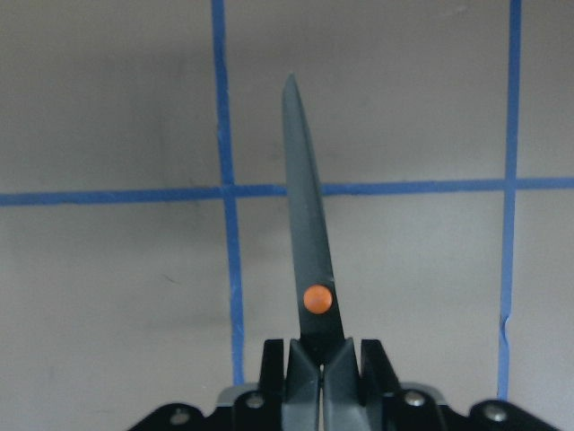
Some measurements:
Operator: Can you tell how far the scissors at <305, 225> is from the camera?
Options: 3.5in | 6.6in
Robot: 6.6in
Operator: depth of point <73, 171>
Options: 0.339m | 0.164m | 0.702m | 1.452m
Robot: 0.339m
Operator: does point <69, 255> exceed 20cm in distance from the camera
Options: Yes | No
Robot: Yes
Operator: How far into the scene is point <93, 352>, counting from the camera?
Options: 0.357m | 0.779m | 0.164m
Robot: 0.357m
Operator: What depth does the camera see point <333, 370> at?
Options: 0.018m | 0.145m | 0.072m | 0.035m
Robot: 0.145m
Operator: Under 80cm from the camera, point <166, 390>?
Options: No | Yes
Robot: Yes
